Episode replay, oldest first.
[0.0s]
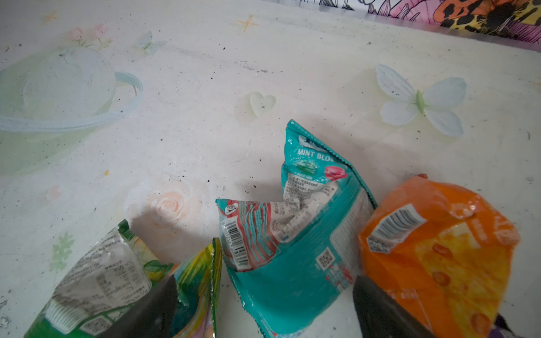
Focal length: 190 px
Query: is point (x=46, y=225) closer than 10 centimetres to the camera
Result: Nope
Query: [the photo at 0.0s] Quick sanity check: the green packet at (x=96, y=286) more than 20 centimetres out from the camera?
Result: Nope
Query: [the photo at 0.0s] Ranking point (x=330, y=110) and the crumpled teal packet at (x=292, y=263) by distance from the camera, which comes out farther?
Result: point (x=330, y=110)
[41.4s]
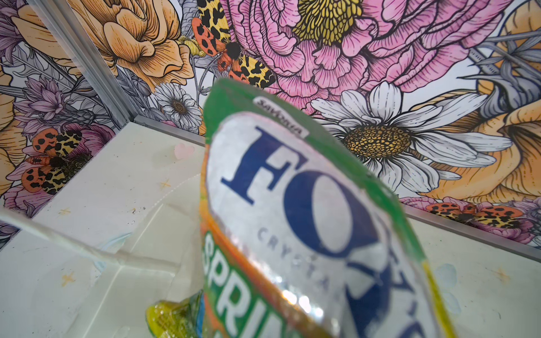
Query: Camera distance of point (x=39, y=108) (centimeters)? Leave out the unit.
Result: 38.8
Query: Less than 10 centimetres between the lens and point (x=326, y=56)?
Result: Nope
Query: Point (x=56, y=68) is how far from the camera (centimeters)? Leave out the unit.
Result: 39.4
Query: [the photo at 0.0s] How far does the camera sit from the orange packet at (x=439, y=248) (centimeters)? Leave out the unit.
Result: 12.4
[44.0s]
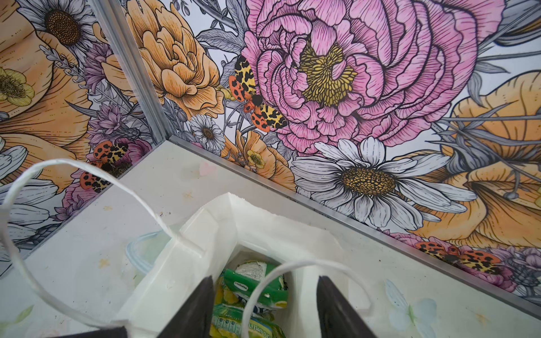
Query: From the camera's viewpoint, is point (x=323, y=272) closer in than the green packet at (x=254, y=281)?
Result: Yep
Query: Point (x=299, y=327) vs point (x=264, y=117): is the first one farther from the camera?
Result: Nope
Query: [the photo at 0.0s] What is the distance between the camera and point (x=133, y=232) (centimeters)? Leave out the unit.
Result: 19.5
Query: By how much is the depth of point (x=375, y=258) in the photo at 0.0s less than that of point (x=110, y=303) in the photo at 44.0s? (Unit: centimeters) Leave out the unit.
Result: 24.6
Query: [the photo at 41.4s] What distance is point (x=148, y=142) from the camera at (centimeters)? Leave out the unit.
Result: 48.8
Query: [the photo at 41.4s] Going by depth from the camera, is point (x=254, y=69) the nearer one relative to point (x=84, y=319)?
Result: Nope
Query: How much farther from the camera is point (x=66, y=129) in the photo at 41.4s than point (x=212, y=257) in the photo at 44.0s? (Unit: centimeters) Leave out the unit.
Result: 21.6
